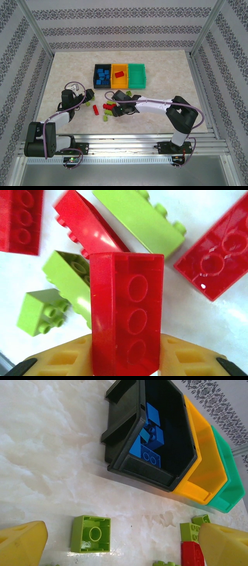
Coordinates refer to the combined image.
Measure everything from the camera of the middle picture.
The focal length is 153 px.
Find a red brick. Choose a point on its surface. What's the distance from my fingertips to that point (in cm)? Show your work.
Where the fingertips would meet: at (125, 342), depth: about 9.3 cm
Red brick: at (126, 318), depth: about 6.9 cm
Forward = object depth - fingertip depth = 6.9 - 9.3 = -2.4 cm
Right of the fingertips: about 0.0 cm
Down from the fingertips: about -2.0 cm
Total distance = sqrt(forward^2 + right^2 + down^2) = sqrt((-2.4)^2 + 0.0^2 + (-2.0)^2) = 3.1 cm
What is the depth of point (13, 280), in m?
0.163
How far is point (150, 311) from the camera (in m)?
0.078
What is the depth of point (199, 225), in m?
0.108
